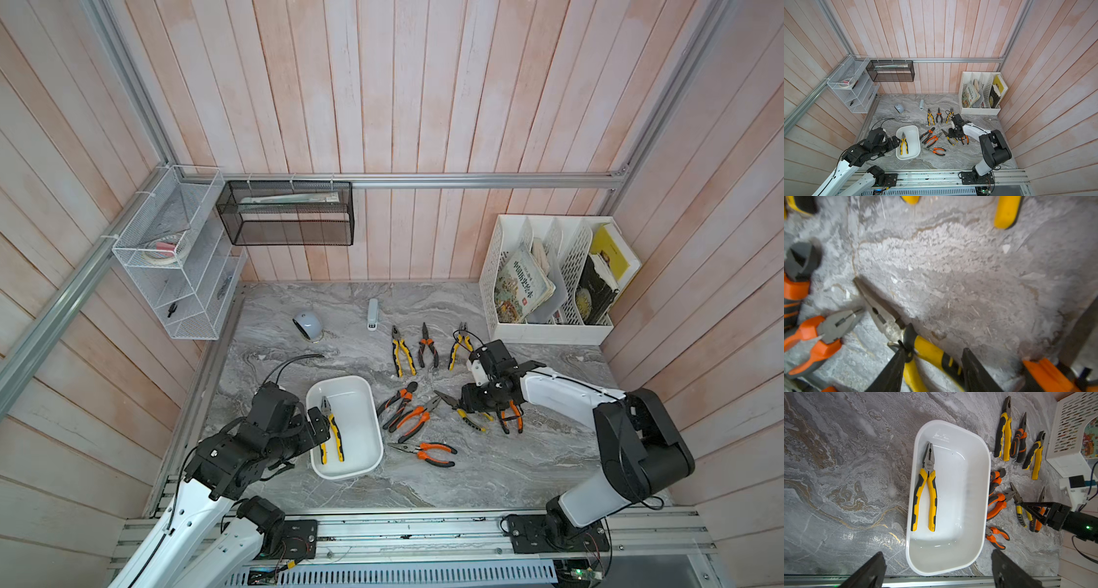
the surface at (892, 342) depth from viewpoint = 4 in
the long-nosed yellow-handled pliers at (885, 314) depth from viewpoint = 4 in
the surface at (869, 264) depth from viewpoint = 4 in
the surface at (1002, 346) depth from viewpoint = 4 in
the surface at (868, 215) depth from viewpoint = 4 in
the surface at (835, 339) depth from viewpoint = 5 in
